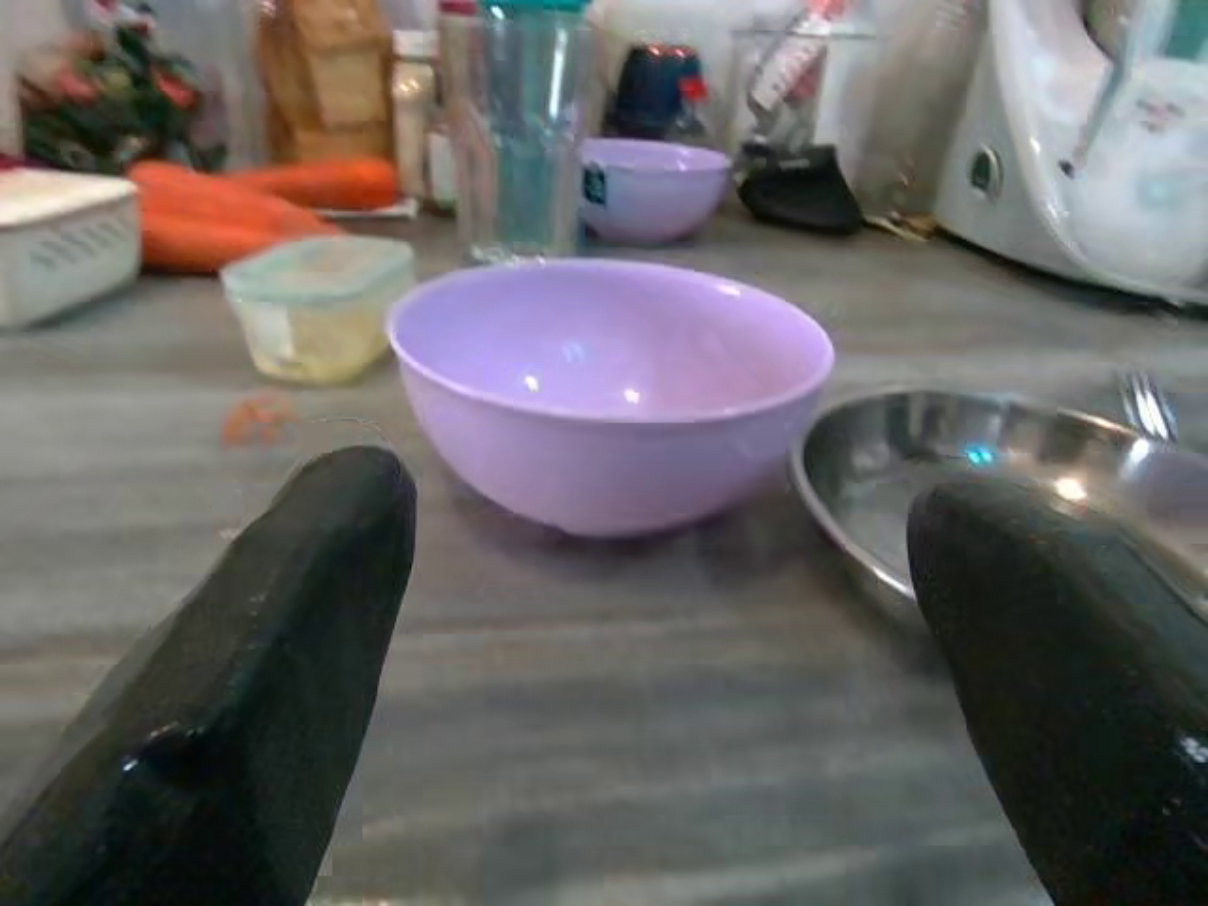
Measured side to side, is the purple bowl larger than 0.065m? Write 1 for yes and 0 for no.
1
